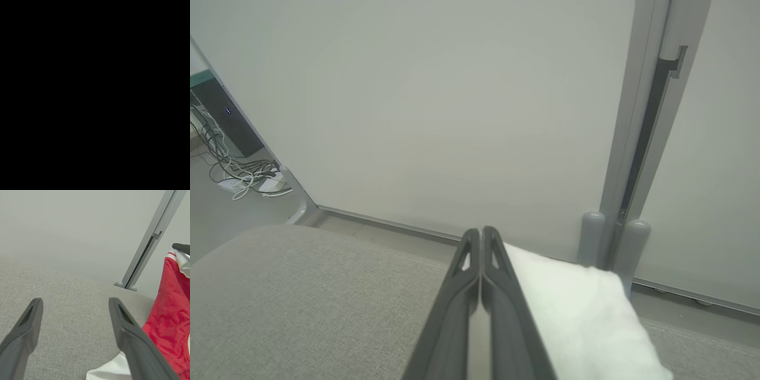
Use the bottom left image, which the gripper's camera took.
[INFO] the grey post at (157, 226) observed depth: 69.0 cm
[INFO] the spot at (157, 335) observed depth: 28.5 cm
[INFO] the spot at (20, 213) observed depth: 65.3 cm
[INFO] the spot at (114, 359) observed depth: 22.9 cm
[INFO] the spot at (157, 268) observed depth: 77.2 cm
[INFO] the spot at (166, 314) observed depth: 29.4 cm
